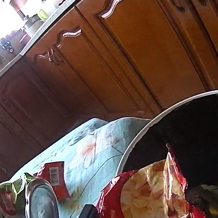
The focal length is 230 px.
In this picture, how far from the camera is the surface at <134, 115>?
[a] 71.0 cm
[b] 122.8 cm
b

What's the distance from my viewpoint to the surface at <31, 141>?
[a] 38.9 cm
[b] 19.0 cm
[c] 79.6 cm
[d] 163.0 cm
d

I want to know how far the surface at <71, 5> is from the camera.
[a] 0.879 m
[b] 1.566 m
a

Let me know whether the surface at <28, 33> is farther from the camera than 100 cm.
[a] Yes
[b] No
a

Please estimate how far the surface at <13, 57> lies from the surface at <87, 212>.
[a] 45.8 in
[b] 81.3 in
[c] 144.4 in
b

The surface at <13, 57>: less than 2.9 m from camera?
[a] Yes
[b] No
a

